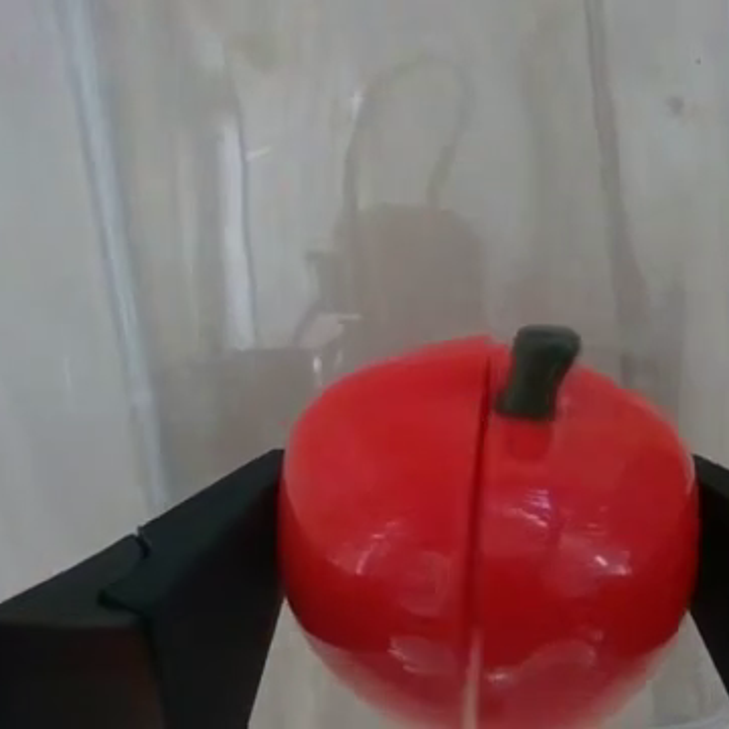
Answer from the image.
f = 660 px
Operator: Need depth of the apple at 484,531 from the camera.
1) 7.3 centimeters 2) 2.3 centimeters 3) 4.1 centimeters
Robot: 1
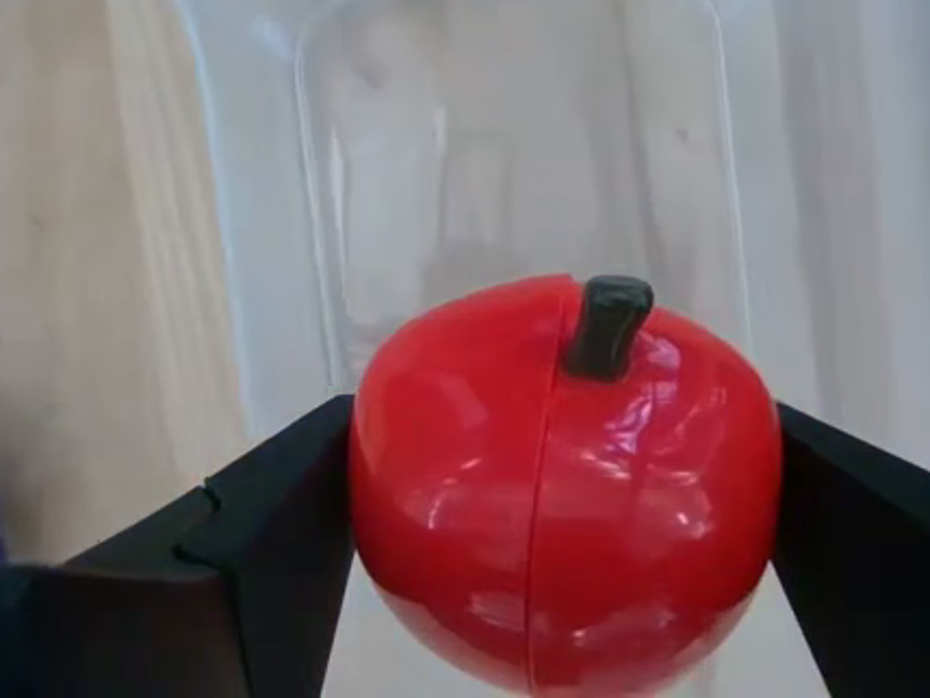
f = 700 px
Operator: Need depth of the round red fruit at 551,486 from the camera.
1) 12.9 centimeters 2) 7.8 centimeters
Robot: 2
